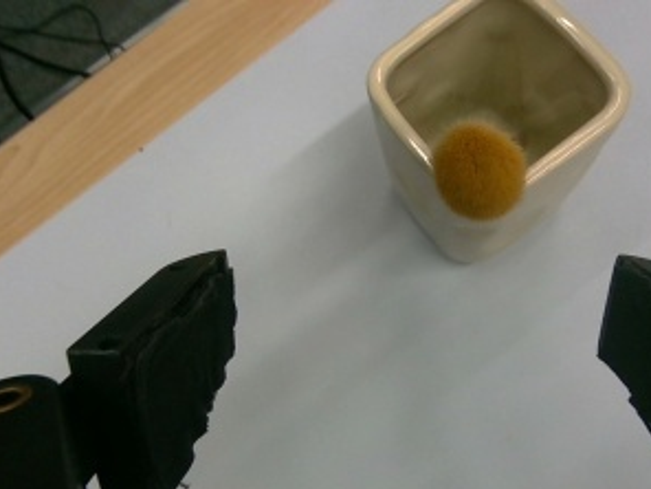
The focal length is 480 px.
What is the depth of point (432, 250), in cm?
27.8
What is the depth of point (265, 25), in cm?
34.7
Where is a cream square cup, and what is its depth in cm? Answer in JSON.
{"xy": [502, 62], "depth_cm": 22.7}
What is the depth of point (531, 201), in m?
0.20
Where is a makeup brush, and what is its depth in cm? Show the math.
Location: (478, 159)
Opposite edges: (444, 136), (514, 206)
Apparent span = sqrt((514 - 444)^2 + (206 - 136)^2) = 99 px
Physical span: about 2.7 cm
Depth = focal length * physical span / apparent span = 480 * 2.7 / 99 = 13.1 cm
